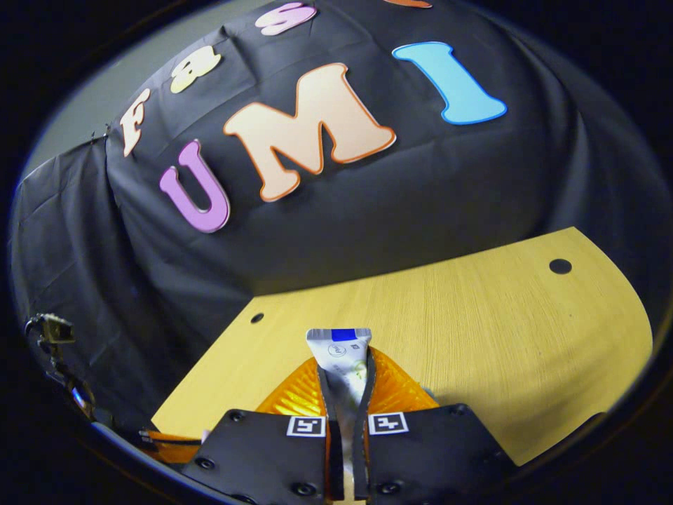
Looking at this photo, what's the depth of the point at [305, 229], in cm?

Roughly 59.6 centimetres from the viewpoint.

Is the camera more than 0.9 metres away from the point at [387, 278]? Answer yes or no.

No

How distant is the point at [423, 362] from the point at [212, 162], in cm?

Estimated: 71.3 centimetres.

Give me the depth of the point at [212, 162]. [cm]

51.2 centimetres from the camera.

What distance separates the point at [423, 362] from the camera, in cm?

Depth: 29.1 centimetres.

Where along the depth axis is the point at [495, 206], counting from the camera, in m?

Its depth is about 0.427 metres.

